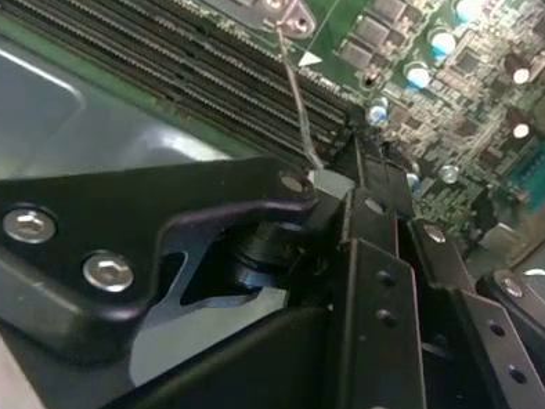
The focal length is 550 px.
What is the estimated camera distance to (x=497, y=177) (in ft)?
0.713

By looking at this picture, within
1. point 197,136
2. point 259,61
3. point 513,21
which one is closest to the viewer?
point 513,21

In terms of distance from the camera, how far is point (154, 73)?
0.213m

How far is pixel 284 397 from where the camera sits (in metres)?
0.070

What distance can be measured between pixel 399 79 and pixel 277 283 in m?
0.117

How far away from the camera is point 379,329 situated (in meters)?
0.078

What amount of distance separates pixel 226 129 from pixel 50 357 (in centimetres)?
16.1

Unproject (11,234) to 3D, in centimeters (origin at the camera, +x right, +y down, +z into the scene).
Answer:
(-3.2, 0.4, 7.1)

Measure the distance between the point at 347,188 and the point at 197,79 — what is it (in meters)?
0.103

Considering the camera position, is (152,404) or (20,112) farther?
(20,112)

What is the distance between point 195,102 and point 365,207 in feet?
0.392

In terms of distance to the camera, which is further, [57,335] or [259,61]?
[259,61]

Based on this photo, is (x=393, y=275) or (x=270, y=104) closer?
(x=393, y=275)

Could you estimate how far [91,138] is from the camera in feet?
0.665

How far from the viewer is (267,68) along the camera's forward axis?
20.5 cm

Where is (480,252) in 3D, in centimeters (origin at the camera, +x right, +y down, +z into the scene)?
(8.6, 2.0, 22.1)

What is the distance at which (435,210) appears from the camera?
0.231 m

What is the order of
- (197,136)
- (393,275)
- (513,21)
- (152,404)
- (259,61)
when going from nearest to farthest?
(152,404) → (393,275) → (513,21) → (259,61) → (197,136)

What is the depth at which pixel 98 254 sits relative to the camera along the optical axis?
74 millimetres

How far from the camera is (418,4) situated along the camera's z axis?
0.183 m

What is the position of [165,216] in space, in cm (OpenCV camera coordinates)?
(-1.6, 0.2, 8.6)

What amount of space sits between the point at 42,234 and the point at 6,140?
12.5 cm

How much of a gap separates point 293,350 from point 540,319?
54 mm
